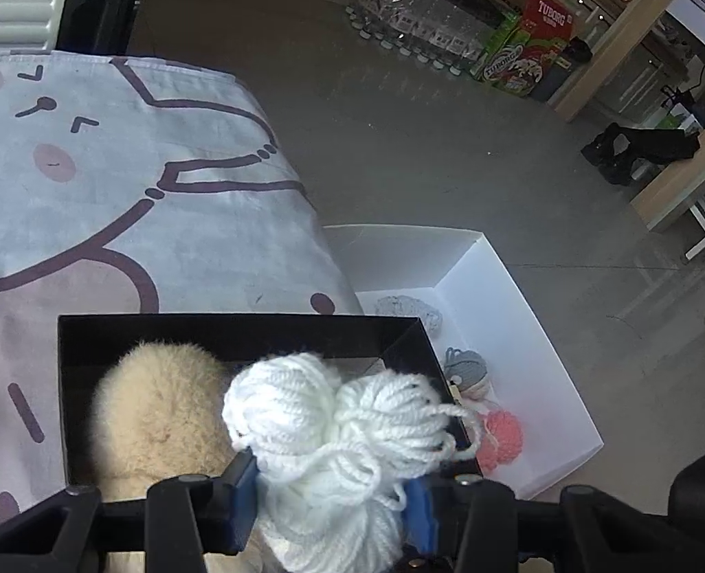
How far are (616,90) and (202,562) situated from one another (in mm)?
2649

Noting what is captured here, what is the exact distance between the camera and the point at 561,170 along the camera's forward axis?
1.37 m

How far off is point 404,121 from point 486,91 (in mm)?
598

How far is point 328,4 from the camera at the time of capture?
1355mm

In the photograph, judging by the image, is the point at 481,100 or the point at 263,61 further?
the point at 481,100

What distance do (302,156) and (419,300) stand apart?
29.8cm

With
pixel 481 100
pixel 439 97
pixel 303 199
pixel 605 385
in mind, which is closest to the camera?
pixel 303 199

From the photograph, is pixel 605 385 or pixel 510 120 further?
pixel 510 120

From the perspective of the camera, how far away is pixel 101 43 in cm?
43.1

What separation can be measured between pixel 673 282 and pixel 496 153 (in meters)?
0.72

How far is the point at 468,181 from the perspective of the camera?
1012 mm

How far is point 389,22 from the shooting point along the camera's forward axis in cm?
121.7

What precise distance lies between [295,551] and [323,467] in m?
0.03

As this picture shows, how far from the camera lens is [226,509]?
97 millimetres

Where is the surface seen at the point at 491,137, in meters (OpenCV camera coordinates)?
(0.354, -0.383, 1.237)

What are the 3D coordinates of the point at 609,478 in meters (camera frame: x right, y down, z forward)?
(0.393, 0.279, 0.665)

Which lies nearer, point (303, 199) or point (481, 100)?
point (303, 199)

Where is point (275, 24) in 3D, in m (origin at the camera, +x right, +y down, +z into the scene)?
(-0.173, -0.626, 1.094)

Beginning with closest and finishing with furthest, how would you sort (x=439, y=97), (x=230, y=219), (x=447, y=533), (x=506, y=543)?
1. (x=506, y=543)
2. (x=447, y=533)
3. (x=230, y=219)
4. (x=439, y=97)

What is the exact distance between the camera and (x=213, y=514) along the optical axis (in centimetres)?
9.5

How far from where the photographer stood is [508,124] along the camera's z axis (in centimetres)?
137.4

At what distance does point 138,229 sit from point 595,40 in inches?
84.75

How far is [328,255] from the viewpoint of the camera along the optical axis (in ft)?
1.35
